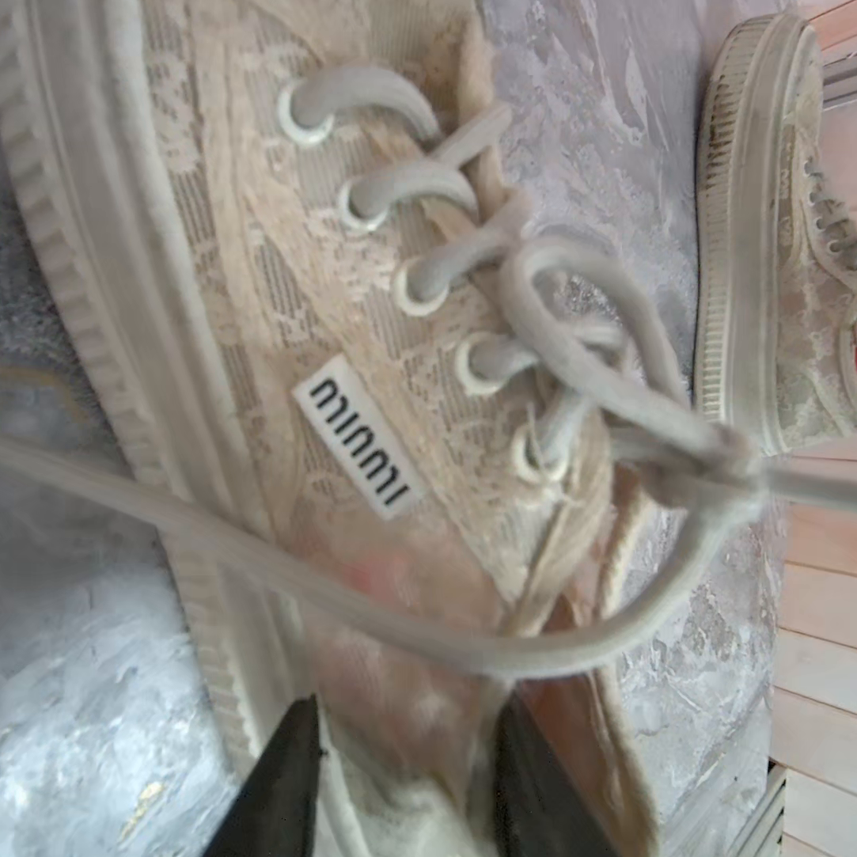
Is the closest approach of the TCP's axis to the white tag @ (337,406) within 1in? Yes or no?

No

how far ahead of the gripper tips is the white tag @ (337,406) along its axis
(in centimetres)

Looks like 2.0cm.

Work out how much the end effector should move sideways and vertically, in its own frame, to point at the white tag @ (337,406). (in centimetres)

It's 1.2cm left and 4.8cm up.

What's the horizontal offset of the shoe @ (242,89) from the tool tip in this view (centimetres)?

That's 2.8cm left.

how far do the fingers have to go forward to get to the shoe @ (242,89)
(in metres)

I'd say 0.042m.

